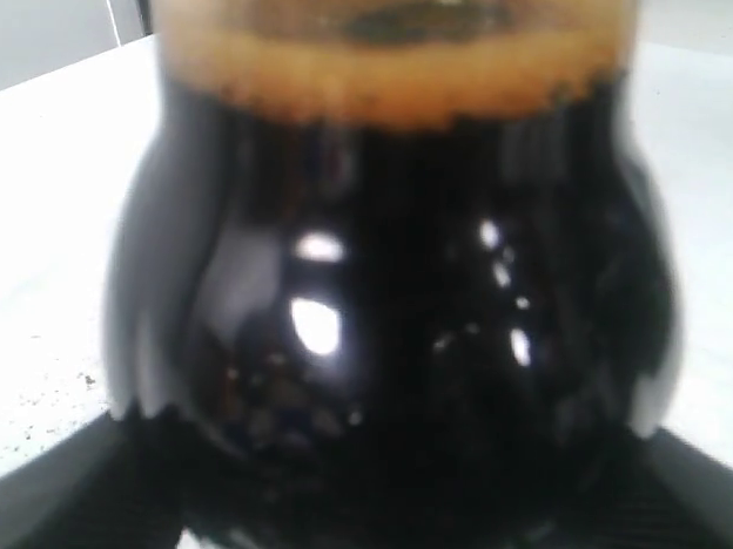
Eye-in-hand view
camera proximity the spot at pixel (58, 82) vs the spot at pixel (58, 183) ... spot at pixel (58, 183)
camera proximity the spot at pixel (73, 275) vs the spot at pixel (88, 413) ... spot at pixel (88, 413)
camera proximity the spot at pixel (717, 286) vs the spot at pixel (713, 438) ... spot at pixel (713, 438)
the spot at pixel (705, 40) depth estimate (millimetres) ... 574
